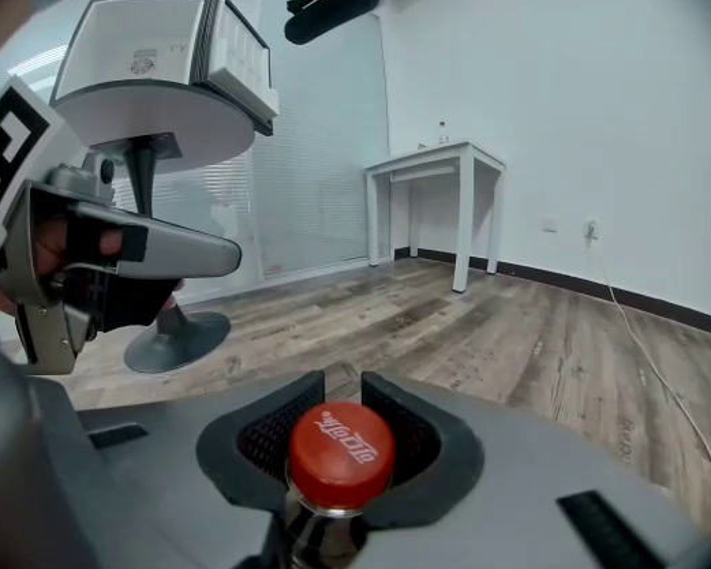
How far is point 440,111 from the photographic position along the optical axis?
122.9 centimetres

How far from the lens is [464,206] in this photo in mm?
875

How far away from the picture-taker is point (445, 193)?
1.474 metres

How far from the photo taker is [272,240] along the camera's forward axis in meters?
1.157

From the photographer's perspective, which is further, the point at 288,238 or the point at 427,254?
the point at 427,254

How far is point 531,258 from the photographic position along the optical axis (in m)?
1.108

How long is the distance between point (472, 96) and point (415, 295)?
4.815 feet

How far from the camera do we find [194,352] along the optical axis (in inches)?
21.45

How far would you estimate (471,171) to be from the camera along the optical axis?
0.814 m

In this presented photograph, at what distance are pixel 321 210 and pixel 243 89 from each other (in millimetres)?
901

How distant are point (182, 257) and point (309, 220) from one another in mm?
1252

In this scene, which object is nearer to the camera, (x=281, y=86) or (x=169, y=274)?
(x=169, y=274)

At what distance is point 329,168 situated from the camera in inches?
48.61

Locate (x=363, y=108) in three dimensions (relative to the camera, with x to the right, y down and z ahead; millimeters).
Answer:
(78, -1311, 1234)

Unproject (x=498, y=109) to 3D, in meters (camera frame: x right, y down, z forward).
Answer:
(0.967, -1.122, 0.930)

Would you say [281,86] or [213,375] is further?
[281,86]

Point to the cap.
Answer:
[337, 452]

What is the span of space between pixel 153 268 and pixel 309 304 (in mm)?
872

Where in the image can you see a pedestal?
(142, 182)
